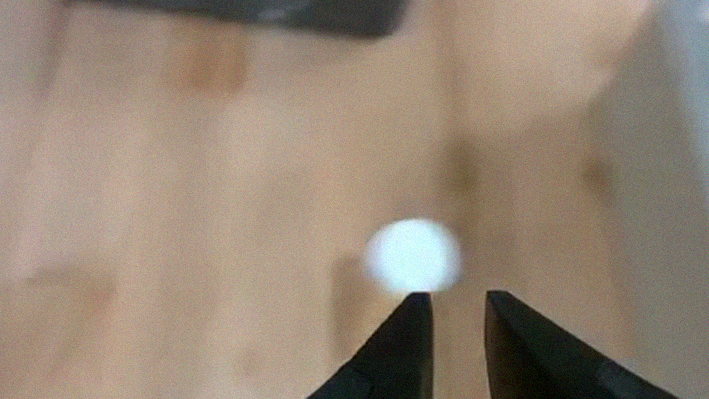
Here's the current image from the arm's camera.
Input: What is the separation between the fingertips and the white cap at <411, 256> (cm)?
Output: 7.1 centimeters
